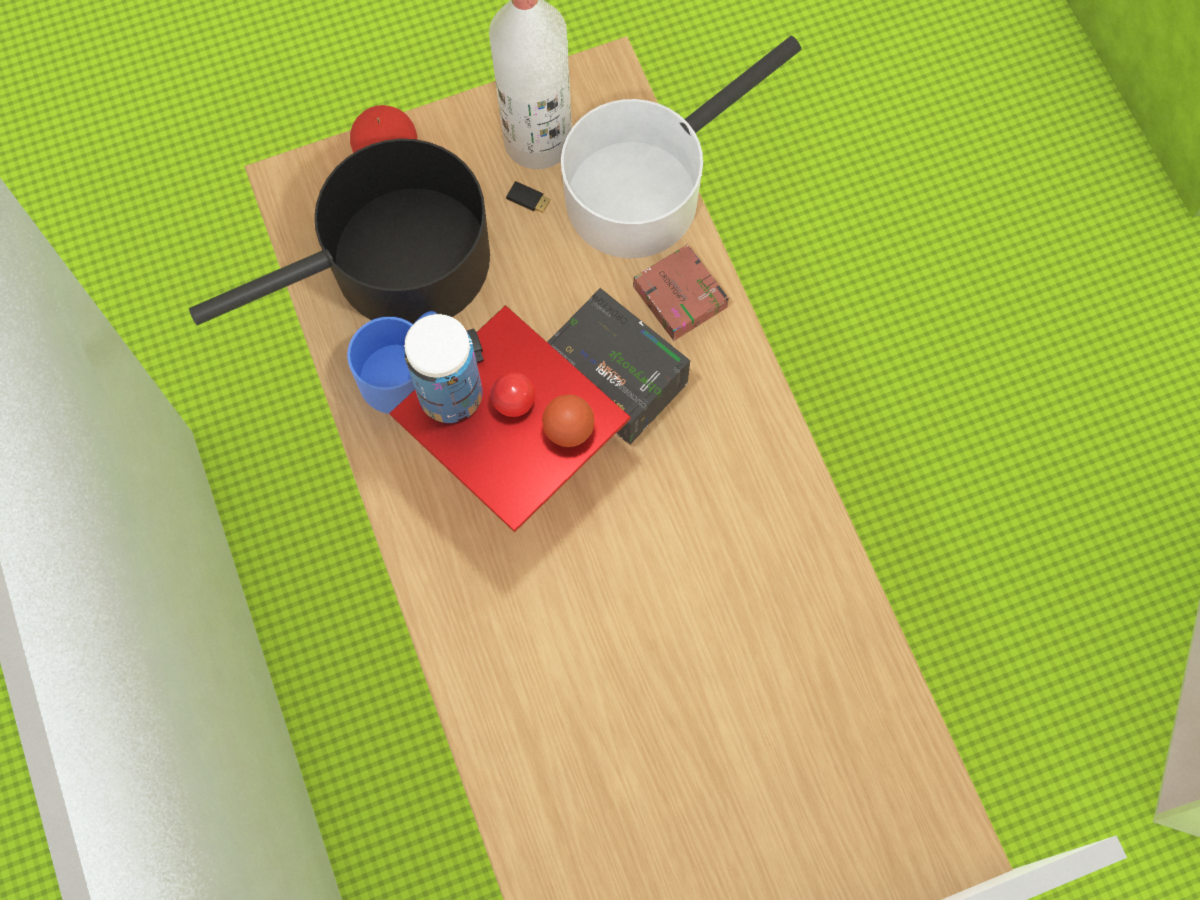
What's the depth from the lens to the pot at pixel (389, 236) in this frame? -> 1.93 metres, roughly.
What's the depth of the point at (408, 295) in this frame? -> 1.80 metres, roughly.
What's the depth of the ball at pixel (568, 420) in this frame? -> 1.66 metres, roughly.
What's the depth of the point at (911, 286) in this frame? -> 2.72 metres, roughly.
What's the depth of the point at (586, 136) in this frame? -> 1.92 metres, roughly.
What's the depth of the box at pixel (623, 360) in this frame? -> 1.80 metres, roughly.
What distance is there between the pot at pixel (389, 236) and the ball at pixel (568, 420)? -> 0.43 metres
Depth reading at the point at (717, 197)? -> Approximately 2.79 metres.
